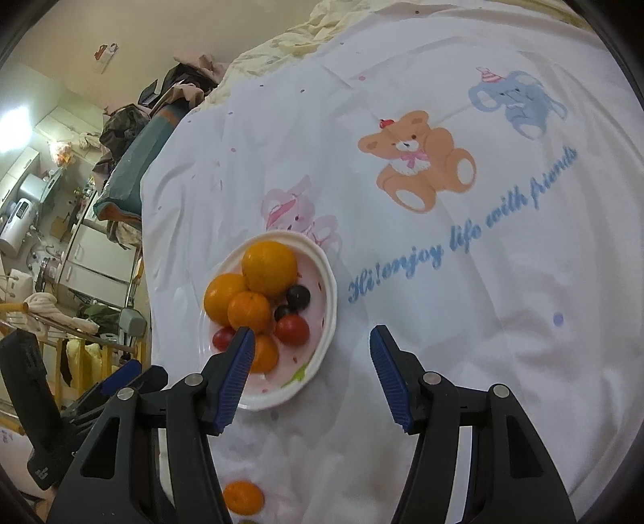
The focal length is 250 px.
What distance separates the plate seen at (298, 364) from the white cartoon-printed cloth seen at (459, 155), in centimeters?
25.6cm

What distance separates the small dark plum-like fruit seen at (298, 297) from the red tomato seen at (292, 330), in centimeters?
3.7cm

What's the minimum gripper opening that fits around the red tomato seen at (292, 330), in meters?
0.032m

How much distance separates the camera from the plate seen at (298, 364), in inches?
8.8in

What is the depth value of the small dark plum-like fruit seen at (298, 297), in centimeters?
24.2cm

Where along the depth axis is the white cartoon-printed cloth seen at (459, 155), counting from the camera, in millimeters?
192mm

